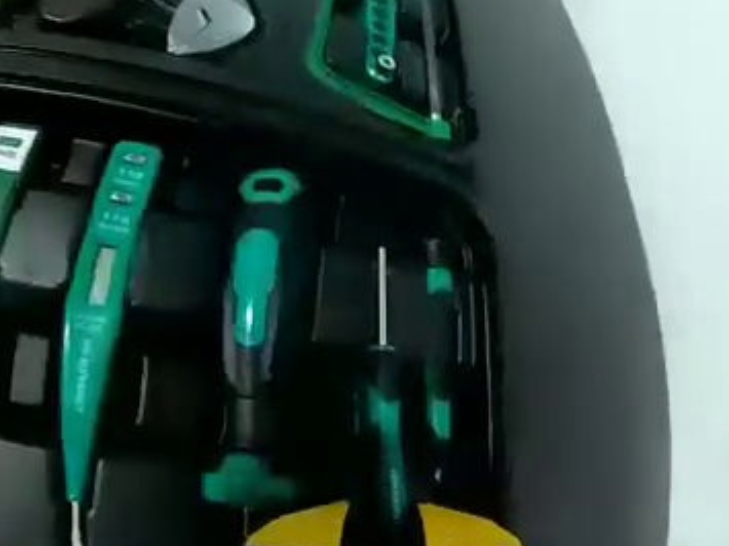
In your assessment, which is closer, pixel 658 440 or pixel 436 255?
pixel 436 255

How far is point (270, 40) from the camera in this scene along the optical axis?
0.513ft

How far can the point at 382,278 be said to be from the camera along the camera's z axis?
0.491ft

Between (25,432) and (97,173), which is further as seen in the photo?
(97,173)

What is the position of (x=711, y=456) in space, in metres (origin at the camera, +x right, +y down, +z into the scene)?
(0.267, 0.137, 0.232)

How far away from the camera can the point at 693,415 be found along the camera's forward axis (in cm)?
25.9

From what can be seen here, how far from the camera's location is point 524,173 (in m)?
0.248

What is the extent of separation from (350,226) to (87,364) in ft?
0.312

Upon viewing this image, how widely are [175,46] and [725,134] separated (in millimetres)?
409

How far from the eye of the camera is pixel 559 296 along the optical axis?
22.4 cm

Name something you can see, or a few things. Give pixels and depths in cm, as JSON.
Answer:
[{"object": "slim green-handled screwdriver", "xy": [387, 432], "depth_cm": 12.3}, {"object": "black foam-lined toolbox", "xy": [309, 267], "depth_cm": 13.5}]

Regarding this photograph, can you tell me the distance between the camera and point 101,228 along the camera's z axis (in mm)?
108

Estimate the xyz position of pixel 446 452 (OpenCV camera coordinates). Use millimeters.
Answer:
(28, 62, 139)

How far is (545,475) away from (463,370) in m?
0.081

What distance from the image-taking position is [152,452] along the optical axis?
0.314 feet

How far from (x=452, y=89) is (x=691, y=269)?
0.261 meters

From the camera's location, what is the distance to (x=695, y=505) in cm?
22.9

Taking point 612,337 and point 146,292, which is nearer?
point 146,292
